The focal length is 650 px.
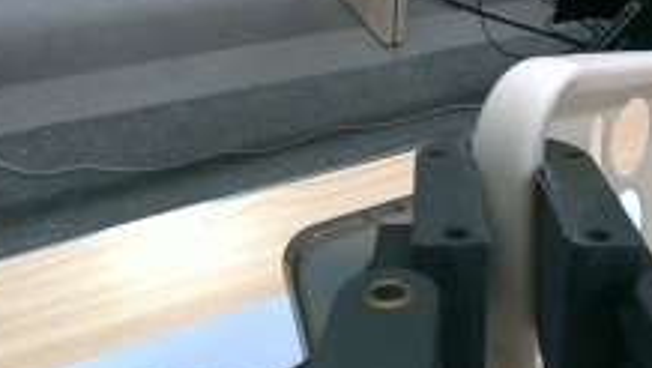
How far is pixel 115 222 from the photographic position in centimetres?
132.7

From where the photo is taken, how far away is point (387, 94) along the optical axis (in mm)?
1644

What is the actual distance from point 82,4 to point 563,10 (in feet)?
4.544

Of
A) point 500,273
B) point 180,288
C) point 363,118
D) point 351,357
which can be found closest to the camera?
point 351,357

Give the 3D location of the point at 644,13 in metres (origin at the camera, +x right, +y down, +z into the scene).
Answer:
(0.737, -0.396, 1.389)

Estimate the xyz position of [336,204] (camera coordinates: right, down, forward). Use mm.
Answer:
(8, 12, 401)

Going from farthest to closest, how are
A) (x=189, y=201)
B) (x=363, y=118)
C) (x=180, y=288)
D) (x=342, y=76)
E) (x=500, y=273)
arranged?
(x=342, y=76), (x=363, y=118), (x=189, y=201), (x=180, y=288), (x=500, y=273)

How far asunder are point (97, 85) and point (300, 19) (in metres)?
0.595

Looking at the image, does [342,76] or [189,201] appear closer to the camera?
[189,201]

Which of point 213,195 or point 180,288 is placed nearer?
point 180,288

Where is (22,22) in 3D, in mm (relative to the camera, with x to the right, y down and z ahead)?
(-821, -450, 1936)

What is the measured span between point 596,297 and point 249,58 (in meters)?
1.762

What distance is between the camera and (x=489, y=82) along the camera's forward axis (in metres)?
1.677

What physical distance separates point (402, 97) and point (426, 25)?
0.386 meters

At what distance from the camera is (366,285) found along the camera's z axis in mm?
73

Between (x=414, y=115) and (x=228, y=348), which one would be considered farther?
(x=414, y=115)

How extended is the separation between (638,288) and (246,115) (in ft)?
5.069

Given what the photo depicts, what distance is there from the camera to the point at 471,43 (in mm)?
1827

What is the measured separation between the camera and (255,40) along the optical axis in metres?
1.860

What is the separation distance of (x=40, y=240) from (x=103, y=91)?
0.492 m

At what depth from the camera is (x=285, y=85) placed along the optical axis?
1.681 meters

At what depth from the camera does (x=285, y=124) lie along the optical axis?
5.109 feet

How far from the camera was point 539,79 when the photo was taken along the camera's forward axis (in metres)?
0.098
